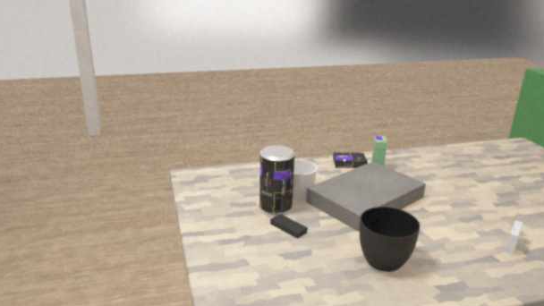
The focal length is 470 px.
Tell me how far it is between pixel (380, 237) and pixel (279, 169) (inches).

9

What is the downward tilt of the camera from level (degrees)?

24

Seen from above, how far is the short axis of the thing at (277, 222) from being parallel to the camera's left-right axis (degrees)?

47

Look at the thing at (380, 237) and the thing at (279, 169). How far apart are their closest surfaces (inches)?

7

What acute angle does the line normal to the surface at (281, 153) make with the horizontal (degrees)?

89

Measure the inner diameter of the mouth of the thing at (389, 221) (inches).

4

